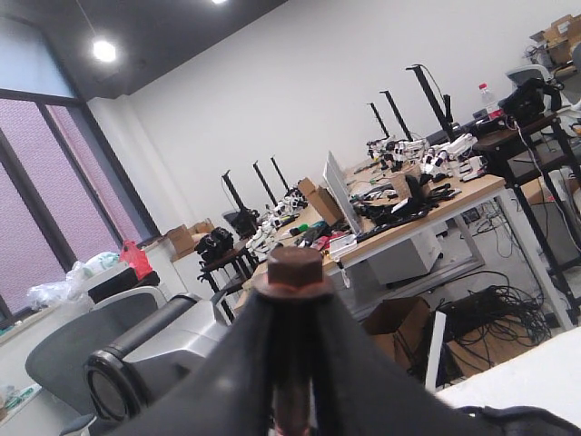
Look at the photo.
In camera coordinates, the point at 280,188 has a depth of 5.1 meters.
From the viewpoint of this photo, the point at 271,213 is 2.8 meters away.
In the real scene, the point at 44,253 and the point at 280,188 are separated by 2.5 meters, point to point.
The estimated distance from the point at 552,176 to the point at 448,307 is 0.8 meters.
